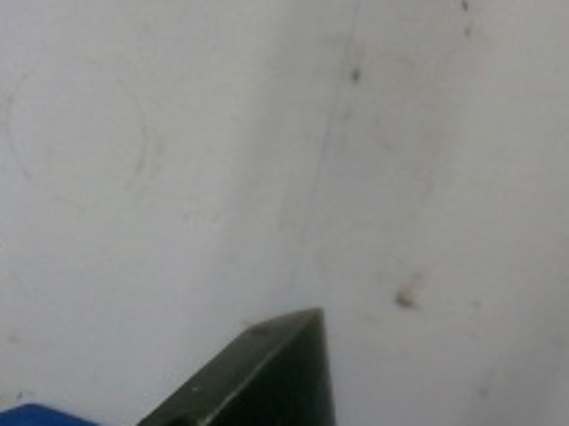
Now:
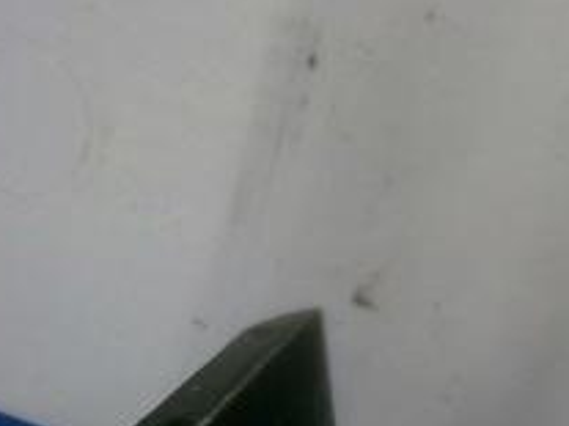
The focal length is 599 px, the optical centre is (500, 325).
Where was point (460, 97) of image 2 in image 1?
[496, 108]
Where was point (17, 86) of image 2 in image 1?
[76, 103]
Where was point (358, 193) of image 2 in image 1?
[400, 200]
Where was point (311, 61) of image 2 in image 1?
[355, 76]
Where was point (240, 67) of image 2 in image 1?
[287, 82]
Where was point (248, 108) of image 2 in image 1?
[295, 120]
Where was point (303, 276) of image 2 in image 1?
[348, 278]
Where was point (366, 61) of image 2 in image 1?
[407, 75]
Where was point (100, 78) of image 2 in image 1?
[154, 94]
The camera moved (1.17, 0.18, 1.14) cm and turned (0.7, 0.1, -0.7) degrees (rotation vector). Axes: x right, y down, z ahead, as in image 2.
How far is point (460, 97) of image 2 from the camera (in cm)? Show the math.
In image 1: (496, 108)
Lens distortion: small
With the camera's turn undone = (496, 108) rotated by (-0.7, -0.1, 0.7) degrees = (498, 116)
Parallax in x = 498 - 460 = 38 px
Pixels from centre = 498 - 500 = -2 px
Depth = (focal length * move right - pixels from centre * move ahead) / parallax = (599 * 1.17 - (-2) * 1.14) / 38 = (700.83 - (-2.28)) / 38 = 703.11 / 38 = 18.5 cm
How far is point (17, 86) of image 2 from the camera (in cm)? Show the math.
In image 1: (76, 103)
Lens distortion: too large to triangulate
Estimated depth ~ 19.2 cm
